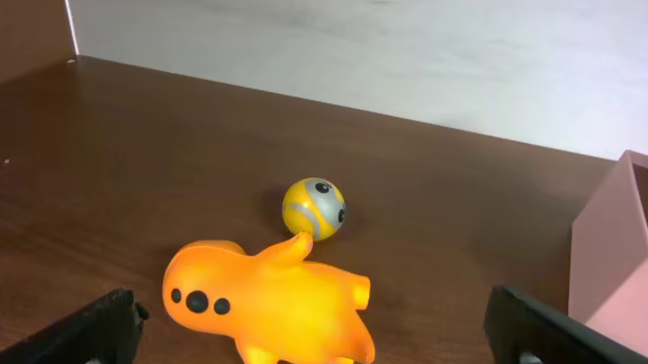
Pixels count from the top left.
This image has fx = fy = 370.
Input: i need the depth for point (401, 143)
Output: 532 millimetres
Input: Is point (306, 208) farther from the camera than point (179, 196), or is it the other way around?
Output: Point (179, 196)
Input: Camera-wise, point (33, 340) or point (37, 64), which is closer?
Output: Point (33, 340)
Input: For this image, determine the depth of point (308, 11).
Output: 544 millimetres
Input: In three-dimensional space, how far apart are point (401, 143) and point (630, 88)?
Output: 339 millimetres
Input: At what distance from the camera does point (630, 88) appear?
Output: 528 millimetres
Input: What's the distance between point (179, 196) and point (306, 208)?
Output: 146 millimetres
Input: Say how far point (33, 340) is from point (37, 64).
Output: 688 millimetres
